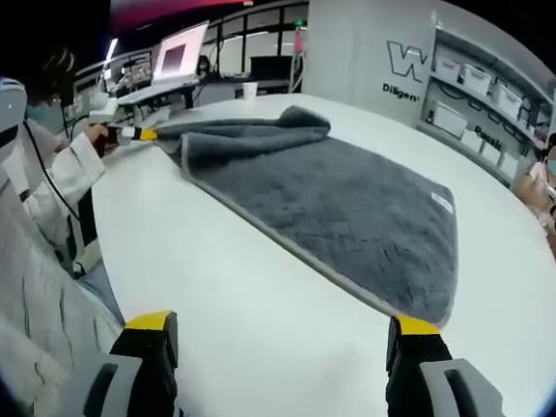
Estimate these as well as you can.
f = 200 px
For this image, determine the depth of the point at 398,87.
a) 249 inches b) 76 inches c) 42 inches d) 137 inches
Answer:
b
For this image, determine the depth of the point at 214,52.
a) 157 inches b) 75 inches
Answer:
a
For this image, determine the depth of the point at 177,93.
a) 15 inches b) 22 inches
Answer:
b
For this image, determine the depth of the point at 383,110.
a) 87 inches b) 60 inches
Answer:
a
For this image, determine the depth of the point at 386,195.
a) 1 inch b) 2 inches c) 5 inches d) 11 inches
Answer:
d
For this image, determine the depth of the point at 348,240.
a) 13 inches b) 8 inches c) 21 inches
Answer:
b
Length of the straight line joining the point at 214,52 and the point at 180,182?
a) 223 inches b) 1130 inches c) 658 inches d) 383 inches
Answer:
a
